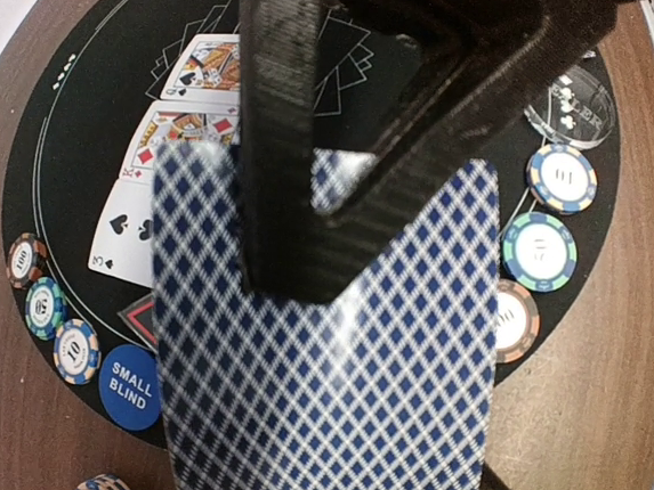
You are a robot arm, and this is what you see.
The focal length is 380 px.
From where this photo was taken, how far away is the spot at pixel (393, 323)?
Answer:
6.2 cm
Is the spot at pixel (378, 464) located more distant from the camera compared to the spot at pixel (594, 87)? (yes/no)
Answer:
No
In this image, which is closer: the spot at pixel (147, 433) or the spot at pixel (420, 229)?
Answer:
The spot at pixel (420, 229)
Give the 3D distance separating the spot at pixel (420, 229) and the spot at pixel (594, 87).
Answer:
21.7 cm
how far the spot at pixel (378, 464) from the spot at pixel (65, 48)
Answer:
42.8 cm
Camera distance of the spot at pixel (65, 48)?
Answer:
29.1 cm
I'd like the distance from the camera to the spot at pixel (386, 425).
Answer:
6.1 cm
